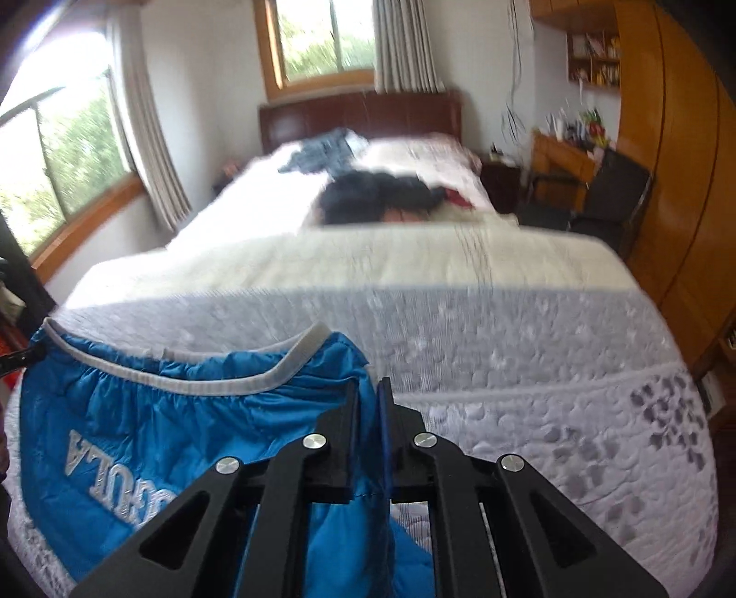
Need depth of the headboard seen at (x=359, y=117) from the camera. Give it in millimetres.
2030 millimetres

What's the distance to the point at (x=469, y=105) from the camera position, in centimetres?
191.2 centimetres

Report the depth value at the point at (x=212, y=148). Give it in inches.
82.6 inches

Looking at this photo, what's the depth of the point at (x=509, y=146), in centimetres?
209.9 centimetres

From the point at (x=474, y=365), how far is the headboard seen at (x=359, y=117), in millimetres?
2492 millimetres

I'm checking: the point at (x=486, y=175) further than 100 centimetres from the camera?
yes

